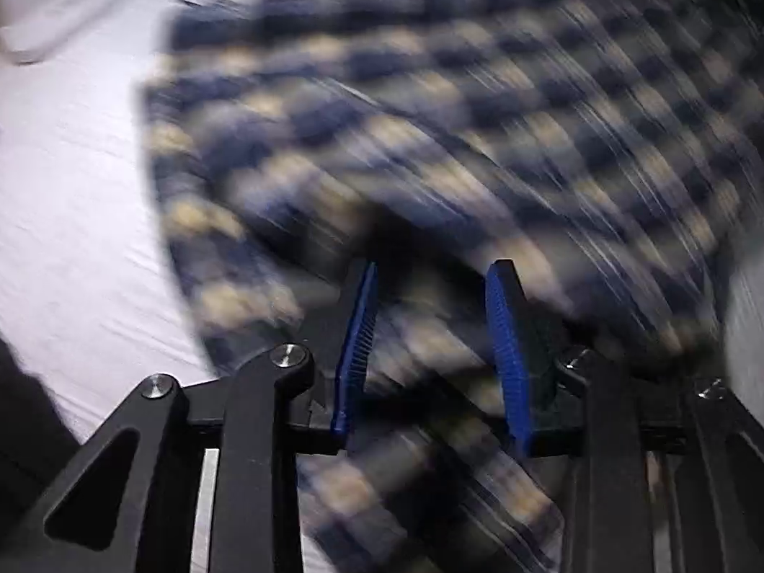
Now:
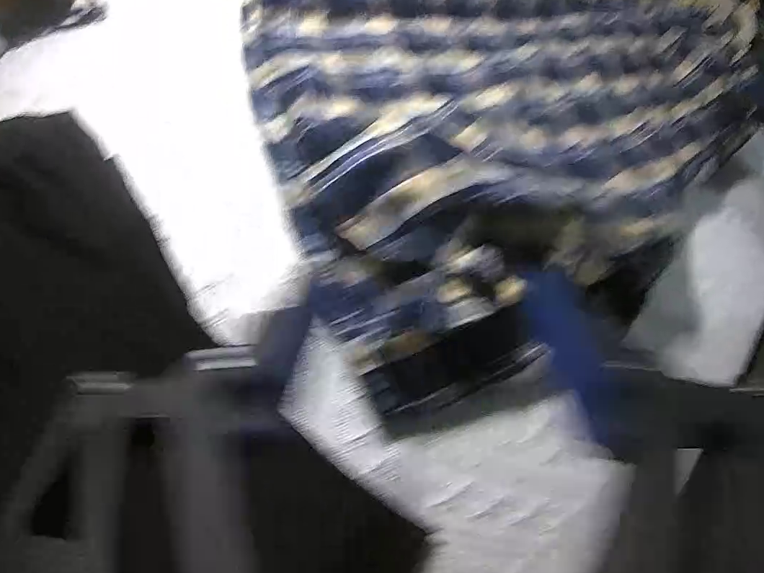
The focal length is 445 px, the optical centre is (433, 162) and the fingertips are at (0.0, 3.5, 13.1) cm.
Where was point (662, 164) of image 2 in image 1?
[691, 222]
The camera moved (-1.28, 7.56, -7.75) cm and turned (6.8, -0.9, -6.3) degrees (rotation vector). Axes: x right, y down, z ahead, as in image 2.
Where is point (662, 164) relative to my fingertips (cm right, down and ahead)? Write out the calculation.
Same point in image 1: (691, 222)
Lens distortion: too large to triangulate
Depth ≈ 26.7 cm
Right of the camera ≈ 15.2 cm
Down from the camera ≈ 0.1 cm
Offset = (right, down, depth) - fingertips = (15.2, 0.1, 26.7) - (0.0, 3.5, 13.1) = (15.2, -3.4, 13.6) cm
Between the fingers? no
